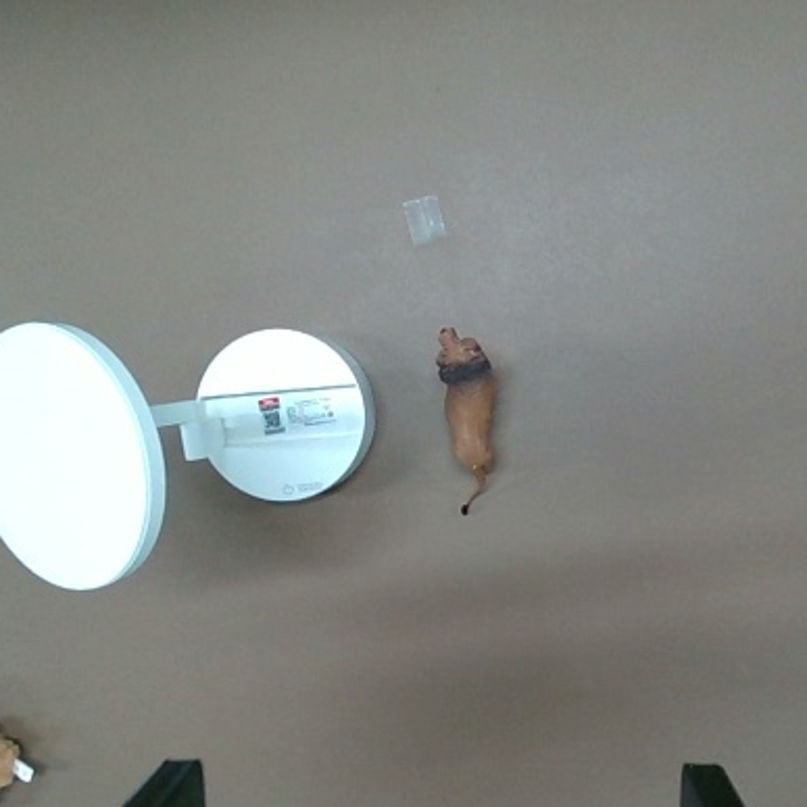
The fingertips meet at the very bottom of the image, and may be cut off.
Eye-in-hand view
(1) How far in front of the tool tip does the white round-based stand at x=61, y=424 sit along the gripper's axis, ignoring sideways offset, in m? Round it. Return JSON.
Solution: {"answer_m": 0.18}
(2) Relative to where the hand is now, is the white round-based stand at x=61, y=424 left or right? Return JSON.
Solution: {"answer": "left"}
